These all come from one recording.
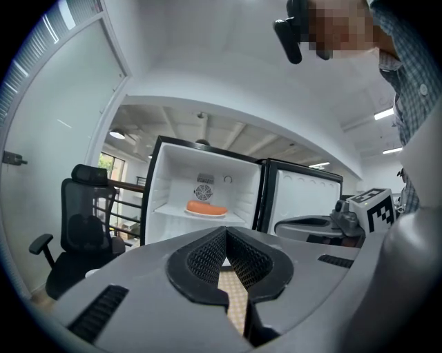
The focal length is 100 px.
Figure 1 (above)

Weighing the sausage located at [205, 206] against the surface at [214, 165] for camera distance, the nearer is the sausage located at [205, 206].
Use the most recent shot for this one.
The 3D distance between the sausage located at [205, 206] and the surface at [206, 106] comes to 1371 millimetres.
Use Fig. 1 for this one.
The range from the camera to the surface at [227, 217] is 434 millimetres.
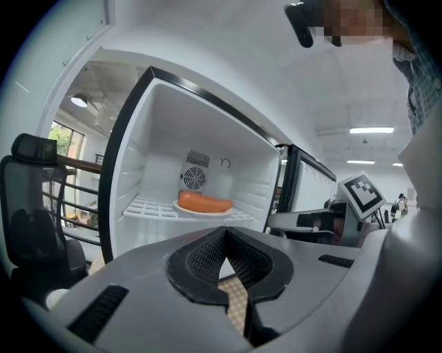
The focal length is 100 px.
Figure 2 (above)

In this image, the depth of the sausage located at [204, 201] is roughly 252 millimetres.
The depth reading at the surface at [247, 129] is 233 millimetres.
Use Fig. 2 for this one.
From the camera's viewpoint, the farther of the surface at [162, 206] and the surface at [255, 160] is the surface at [255, 160].
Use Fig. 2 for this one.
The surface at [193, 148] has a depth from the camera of 367 millimetres.
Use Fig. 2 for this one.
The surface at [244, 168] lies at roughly 422 millimetres from the camera.
